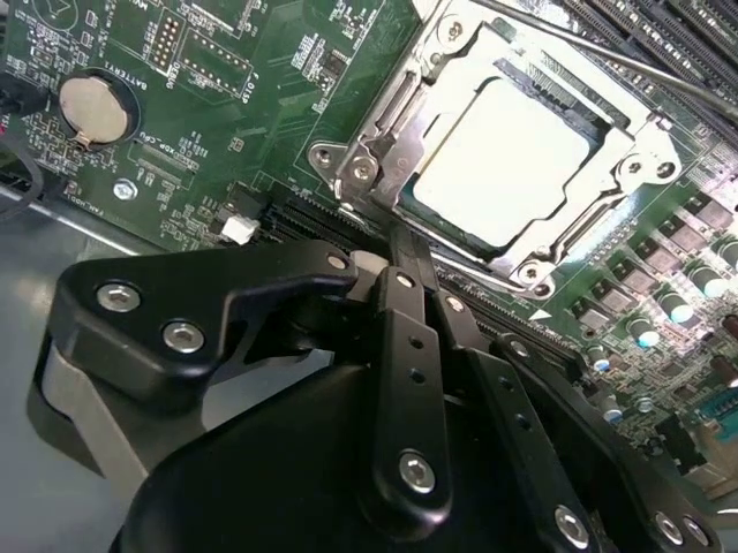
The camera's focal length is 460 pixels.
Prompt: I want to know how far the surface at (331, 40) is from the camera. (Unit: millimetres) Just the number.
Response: 130

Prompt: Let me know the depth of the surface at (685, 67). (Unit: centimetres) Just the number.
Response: 12.8

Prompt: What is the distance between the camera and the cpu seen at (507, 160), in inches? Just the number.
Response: 5.5

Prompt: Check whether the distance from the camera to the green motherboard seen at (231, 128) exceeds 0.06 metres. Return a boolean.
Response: true

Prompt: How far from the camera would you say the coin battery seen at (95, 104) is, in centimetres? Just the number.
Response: 13.7

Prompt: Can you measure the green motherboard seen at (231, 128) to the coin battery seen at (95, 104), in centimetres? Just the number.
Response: 4.0

